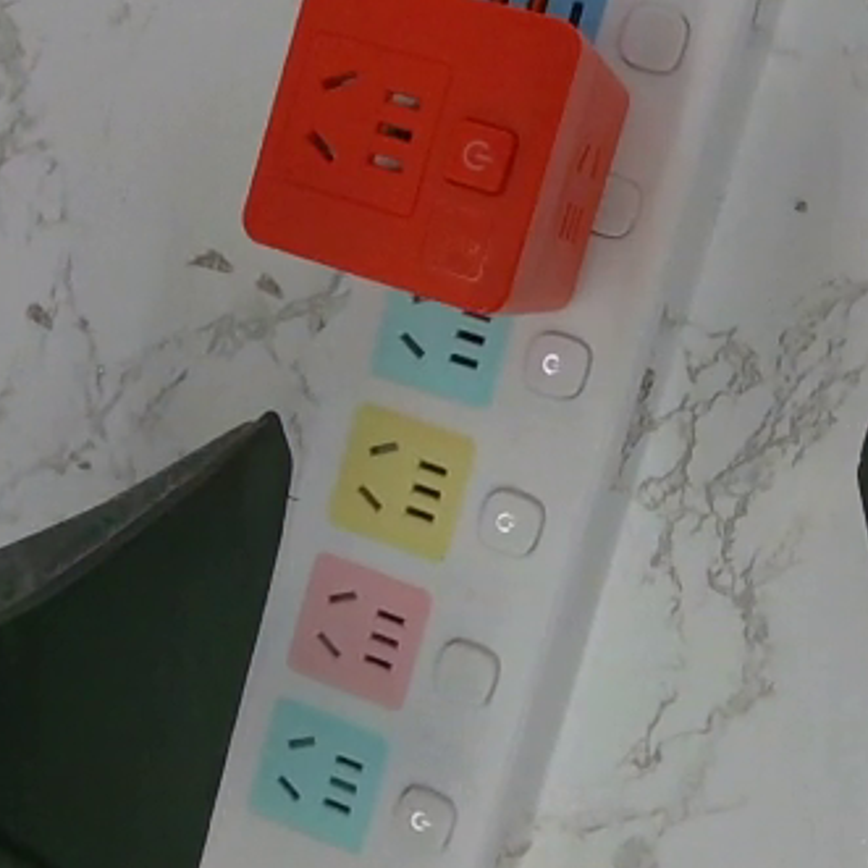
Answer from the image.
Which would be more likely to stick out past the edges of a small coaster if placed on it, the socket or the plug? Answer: the plug
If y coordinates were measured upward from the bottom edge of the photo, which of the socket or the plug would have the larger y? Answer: the plug
